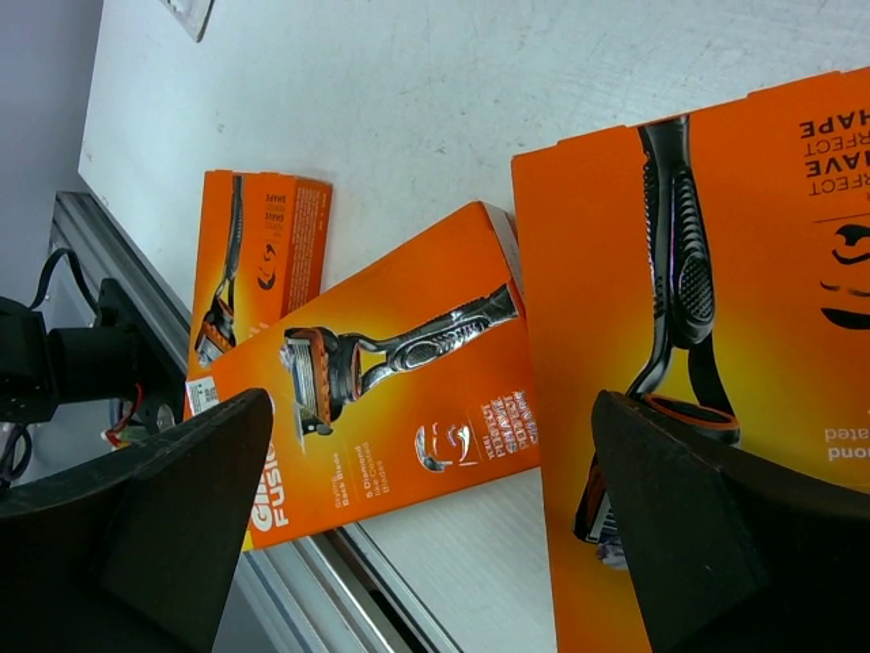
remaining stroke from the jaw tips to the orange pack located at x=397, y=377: 1.7 inches
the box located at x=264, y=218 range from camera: 11.7 inches
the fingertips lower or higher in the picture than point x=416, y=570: higher
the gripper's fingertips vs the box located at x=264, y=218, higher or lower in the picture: lower
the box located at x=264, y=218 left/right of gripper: left
